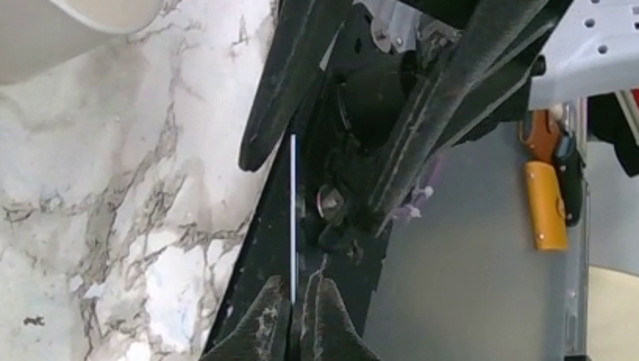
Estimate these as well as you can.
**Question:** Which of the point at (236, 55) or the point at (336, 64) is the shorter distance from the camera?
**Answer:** the point at (236, 55)

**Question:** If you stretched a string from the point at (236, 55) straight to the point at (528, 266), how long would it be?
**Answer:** around 47.9 centimetres

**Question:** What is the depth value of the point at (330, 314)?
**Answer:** around 11.5 centimetres

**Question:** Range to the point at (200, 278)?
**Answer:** around 37.2 centimetres

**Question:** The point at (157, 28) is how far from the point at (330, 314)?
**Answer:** around 30.5 centimetres

